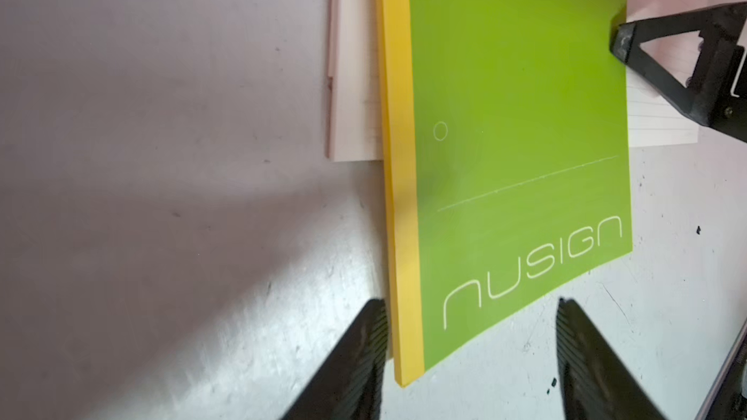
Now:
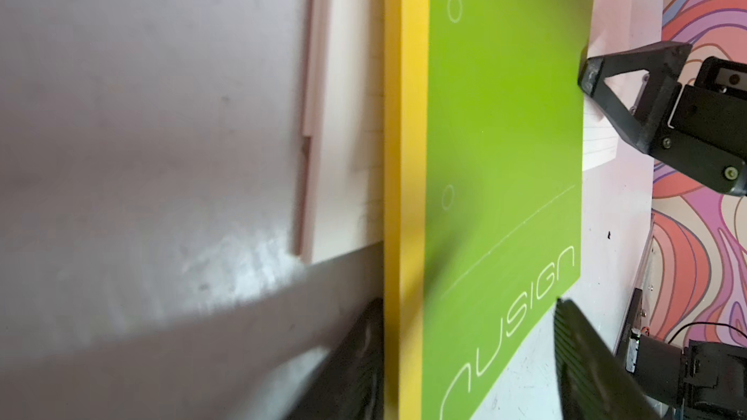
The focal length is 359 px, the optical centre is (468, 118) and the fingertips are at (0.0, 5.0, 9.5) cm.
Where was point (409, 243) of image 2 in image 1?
[399, 158]
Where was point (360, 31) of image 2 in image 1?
[366, 7]
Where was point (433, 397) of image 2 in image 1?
[433, 292]
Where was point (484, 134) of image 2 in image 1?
[485, 91]
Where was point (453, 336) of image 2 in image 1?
[455, 250]
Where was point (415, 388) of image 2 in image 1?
[413, 274]
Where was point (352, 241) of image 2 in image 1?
[364, 153]
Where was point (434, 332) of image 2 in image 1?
[432, 238]
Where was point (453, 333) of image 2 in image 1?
[455, 246]
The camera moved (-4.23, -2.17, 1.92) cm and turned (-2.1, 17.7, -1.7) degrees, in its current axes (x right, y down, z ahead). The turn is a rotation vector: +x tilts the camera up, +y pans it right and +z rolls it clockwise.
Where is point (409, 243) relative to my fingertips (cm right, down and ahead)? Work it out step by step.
Same point in image 1: (399, 158)
Lens distortion: small
Corrected for the turn = (399, 158) rotated by (2.1, -17.7, 1.7) degrees = (272, 144)
Shift in x = 272 − 409 = -137 px
Pixels from centre = 272 − 468 = -196 px
Depth = (focal length × move right − pixels from centre × move ahead) / shift = (359 × (-4.23) − (-196) × 1.92) / (-137) = (-1518.57 − (-376.32)) / (-137) = -1142.25 / (-137) = 8.3 cm
Right of the camera ≈ -1.4 cm
Down from the camera ≈ 2.7 cm
From the fingertips = (right, down, depth) − fingertips = (-1.4, 2.7, 8.3) − (0.0, 5.0, 9.5) = (-1.4, -2.3, -1.2) cm
Between the fingers? no
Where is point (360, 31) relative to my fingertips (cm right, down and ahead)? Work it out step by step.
Same point in image 1: (366, 7)
Lens distortion: small
Corrected for the turn = (366, 7) rotated by (2.1, -17.7, 1.7) degrees = (232, -31)
Shift in x = 232 − 360 = -128 px
Pixels from centre = 232 − 468 = -236 px
Depth = (focal length × move right − pixels from centre × move ahead) / shift = (359 × (-4.23) − (-236) × 1.92) / (-128) = (-1518.57 − (-453.12)) / (-128) = -1065.45 / (-128) = 8.3 cm
Right of the camera = (x − centre x) × depth / focal length = (360 − 468) × 8.3 / 359 = -2.5 cm
Down from the camera = (y − centre y) × depth / focal length = (31 − 118) × 8.3 / 359 = -2.0 cm
From the fingertips = (right, down, depth) − fingertips = (-2.5, -2.0, 8.3) − (0.0, 5.0, 9.5) = (-2.5, -7.0, -1.2) cm
Between the fingers? no
